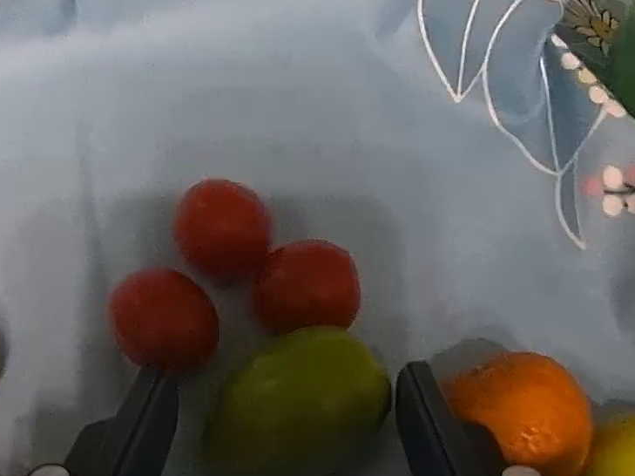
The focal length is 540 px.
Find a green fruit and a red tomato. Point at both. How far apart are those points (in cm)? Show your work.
Green fruit: at (305, 402), depth ≈ 10.4 cm
Red tomato: at (305, 283), depth ≈ 13.2 cm
Gap across the image ≈ 2.2 cm
Depth gap = 13.2 - 10.4 = 2.8 cm
Straight-line distance = √(gap across the image² + depth gap²) = √(2.2² + 2.8²) = 3.6 cm
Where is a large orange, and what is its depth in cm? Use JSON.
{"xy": [537, 413], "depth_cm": 10.2}
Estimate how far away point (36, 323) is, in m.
0.136
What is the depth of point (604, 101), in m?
0.169
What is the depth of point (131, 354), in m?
0.122
